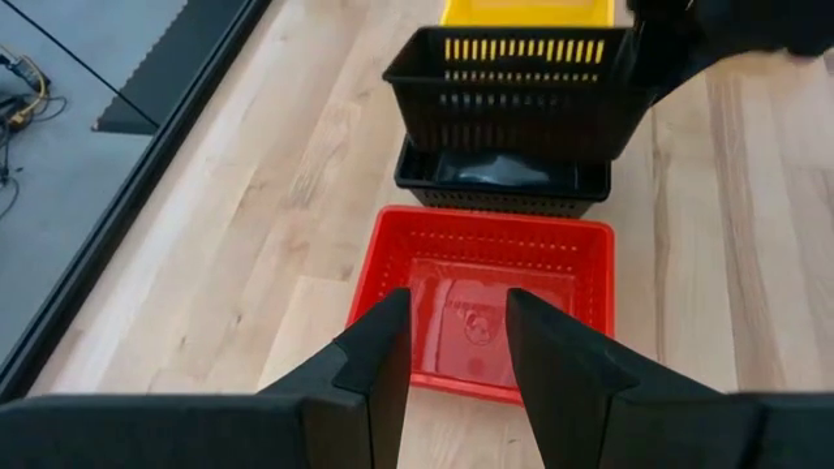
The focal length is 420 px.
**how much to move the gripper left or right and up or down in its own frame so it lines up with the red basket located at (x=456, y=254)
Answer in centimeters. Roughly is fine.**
2 cm right / 6 cm down

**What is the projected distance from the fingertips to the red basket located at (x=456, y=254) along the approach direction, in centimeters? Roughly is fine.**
20 cm

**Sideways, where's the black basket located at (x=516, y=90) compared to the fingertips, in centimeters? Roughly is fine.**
5 cm right

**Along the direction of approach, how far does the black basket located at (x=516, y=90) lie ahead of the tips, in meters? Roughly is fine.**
0.18 m

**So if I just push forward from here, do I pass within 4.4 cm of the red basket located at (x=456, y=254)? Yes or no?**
no

